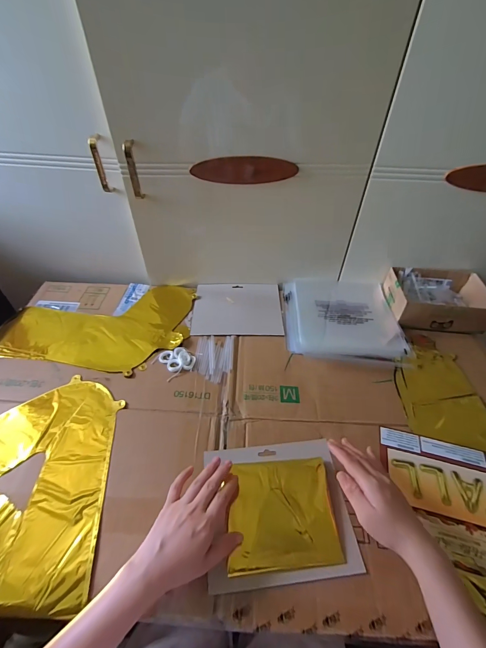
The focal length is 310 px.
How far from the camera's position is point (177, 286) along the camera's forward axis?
76.3cm

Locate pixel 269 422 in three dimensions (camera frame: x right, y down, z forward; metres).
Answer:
(0.044, 0.164, 0.533)

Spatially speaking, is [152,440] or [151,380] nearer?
[152,440]

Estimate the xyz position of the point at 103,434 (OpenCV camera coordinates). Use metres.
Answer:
(-0.228, 0.179, 0.515)

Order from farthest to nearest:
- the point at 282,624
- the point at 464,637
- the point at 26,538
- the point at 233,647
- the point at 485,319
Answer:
the point at 485,319
the point at 233,647
the point at 26,538
the point at 282,624
the point at 464,637

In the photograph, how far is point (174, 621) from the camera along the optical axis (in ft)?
1.240

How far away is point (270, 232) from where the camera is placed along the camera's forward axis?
70.7cm

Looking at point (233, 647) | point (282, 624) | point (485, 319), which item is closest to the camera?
point (282, 624)

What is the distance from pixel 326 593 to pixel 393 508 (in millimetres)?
135

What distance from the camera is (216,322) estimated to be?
0.672 metres

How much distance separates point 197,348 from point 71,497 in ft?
0.996

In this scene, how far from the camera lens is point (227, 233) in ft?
2.323

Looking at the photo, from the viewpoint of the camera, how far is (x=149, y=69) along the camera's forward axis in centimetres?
59.5

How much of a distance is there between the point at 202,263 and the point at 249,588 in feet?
1.963

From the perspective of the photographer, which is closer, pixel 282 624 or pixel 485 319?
pixel 282 624

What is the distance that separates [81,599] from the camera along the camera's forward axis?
0.381 m

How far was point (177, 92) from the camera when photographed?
657 mm

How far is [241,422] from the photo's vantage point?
20.89 inches

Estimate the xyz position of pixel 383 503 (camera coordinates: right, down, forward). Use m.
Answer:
(0.165, 0.211, 0.382)

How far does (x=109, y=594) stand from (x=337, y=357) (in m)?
0.480

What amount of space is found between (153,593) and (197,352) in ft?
1.175

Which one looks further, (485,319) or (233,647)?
(485,319)

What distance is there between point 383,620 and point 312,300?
1.701 feet
